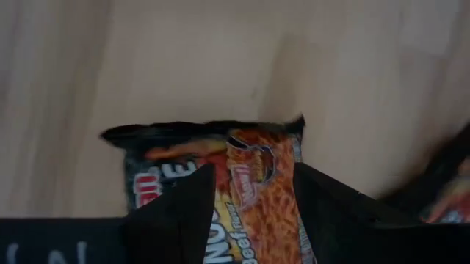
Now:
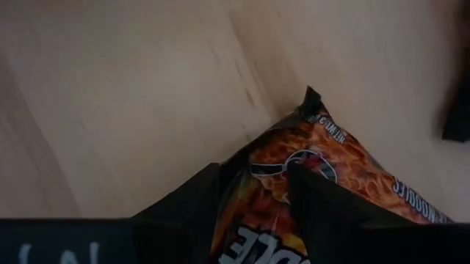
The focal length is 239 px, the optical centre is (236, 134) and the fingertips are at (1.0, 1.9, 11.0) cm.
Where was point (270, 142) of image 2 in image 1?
[251, 130]
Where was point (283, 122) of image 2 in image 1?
[269, 125]
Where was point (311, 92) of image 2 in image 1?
[300, 120]
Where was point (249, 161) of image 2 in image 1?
[229, 132]
